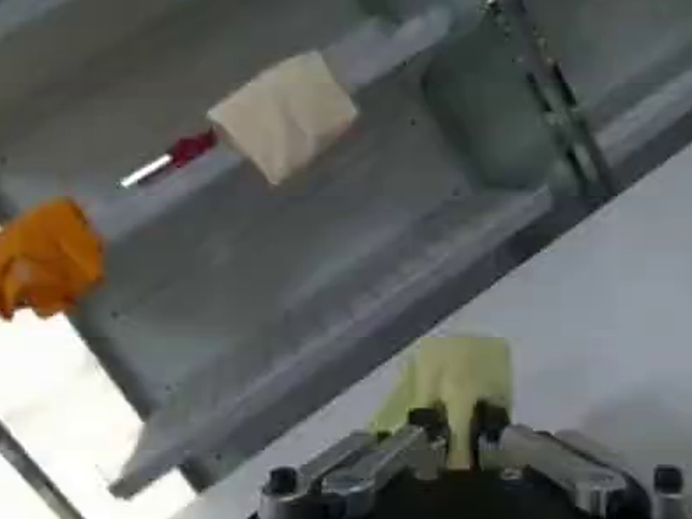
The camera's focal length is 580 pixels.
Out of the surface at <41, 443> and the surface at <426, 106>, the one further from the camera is the surface at <41, 443>.
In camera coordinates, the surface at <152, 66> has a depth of 132 cm.
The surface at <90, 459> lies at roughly 159 cm from the camera.
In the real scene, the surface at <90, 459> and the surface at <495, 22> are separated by 144 cm, point to point.
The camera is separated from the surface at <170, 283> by 133 cm.
